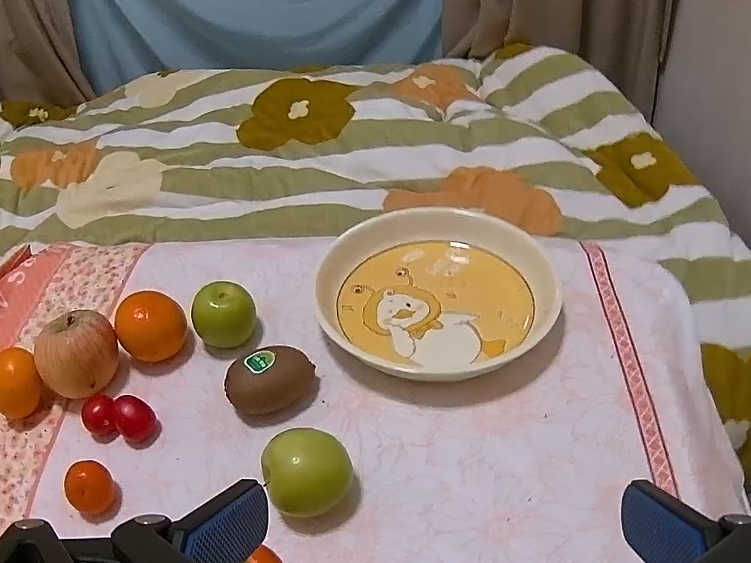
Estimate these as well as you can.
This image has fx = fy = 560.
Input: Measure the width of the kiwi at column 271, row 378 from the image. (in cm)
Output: The true width of the kiwi at column 271, row 378 is 6.6 centimetres.
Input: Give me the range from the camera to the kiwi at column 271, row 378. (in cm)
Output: Relative to the camera, the kiwi at column 271, row 378 sits at a depth of 36.6 centimetres.
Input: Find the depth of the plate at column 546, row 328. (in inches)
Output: The camera is separated from the plate at column 546, row 328 by 15.8 inches.
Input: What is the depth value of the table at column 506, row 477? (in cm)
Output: In camera coordinates, the table at column 506, row 477 has a depth of 35.8 centimetres.
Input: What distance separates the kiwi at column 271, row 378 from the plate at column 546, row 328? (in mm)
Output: The kiwi at column 271, row 378 and the plate at column 546, row 328 are 200 millimetres apart.
